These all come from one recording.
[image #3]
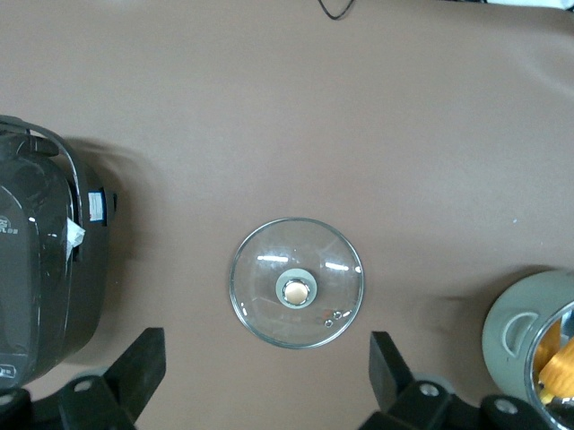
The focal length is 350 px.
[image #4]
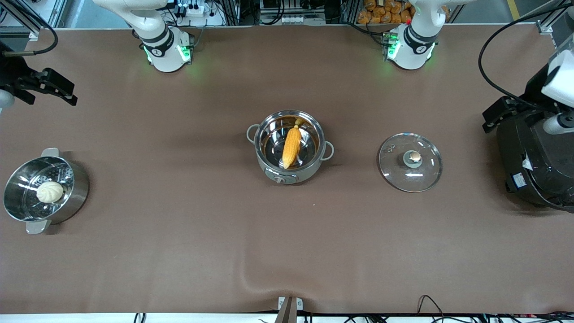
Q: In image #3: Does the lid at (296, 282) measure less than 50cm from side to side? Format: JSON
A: {"result": true}
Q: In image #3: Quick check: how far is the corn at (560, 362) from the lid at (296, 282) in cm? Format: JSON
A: {"result_cm": 44}
